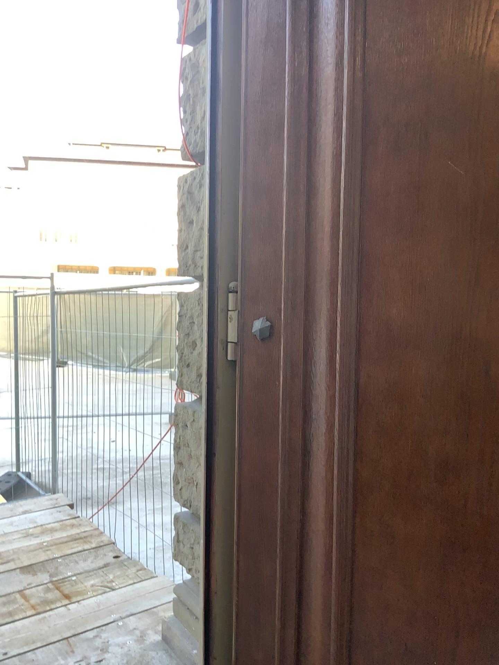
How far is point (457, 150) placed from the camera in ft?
4.24

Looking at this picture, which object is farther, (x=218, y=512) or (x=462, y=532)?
(x=218, y=512)

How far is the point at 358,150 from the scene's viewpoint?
140 cm

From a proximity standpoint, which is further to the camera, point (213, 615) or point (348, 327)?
point (213, 615)

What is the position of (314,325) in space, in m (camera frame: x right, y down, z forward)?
(0.17, 0.00, 1.47)

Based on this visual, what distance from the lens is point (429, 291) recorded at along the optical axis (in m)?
1.33

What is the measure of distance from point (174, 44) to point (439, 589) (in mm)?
2278

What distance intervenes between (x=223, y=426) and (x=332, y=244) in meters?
0.63

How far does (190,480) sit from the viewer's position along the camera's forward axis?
2404mm

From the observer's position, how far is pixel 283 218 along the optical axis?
151 cm

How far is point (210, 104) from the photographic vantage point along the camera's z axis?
65.1 inches

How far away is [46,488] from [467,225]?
13.9 feet

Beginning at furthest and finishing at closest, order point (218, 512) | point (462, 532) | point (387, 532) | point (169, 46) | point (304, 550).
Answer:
point (169, 46) → point (218, 512) → point (304, 550) → point (387, 532) → point (462, 532)

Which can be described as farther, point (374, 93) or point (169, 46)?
point (169, 46)

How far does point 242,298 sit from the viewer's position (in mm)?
1591

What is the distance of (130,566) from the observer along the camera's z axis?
3.29 m

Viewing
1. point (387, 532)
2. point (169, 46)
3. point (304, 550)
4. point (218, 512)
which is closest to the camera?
point (387, 532)

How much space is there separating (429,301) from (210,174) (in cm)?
76

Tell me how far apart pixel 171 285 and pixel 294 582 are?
4.59ft

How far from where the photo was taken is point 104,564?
10.8ft

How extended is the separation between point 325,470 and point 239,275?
59cm

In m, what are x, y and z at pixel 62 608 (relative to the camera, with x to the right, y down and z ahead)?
(-0.96, 1.45, 2.85)

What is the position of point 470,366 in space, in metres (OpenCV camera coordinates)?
(0.52, 0.10, 1.29)
